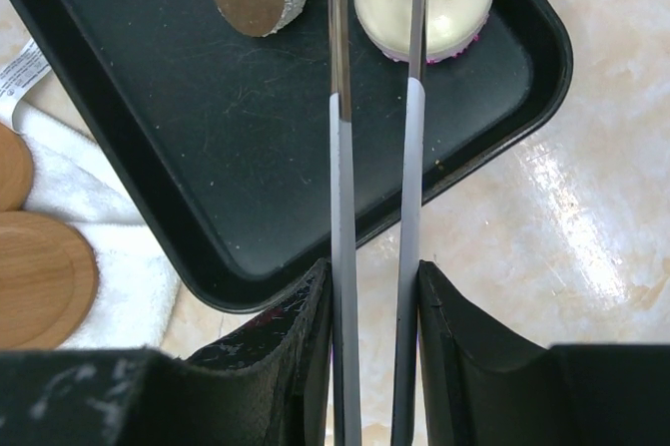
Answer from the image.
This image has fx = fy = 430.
Cutting the print down the middle and keeping only the left piece, would you still have most of the towel at x=79, y=194?
(a) no (b) yes
Answer:
b
Rotating the image by a half turn, which half holds the towel at x=79, y=194, left or right?
(a) right (b) left
Answer:
a
